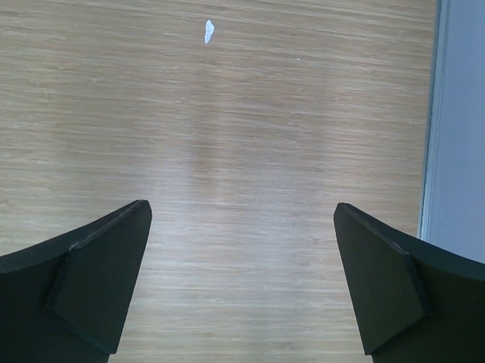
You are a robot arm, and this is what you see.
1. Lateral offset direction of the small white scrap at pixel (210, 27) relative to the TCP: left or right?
left
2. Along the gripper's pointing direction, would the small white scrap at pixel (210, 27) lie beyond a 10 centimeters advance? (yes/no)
yes
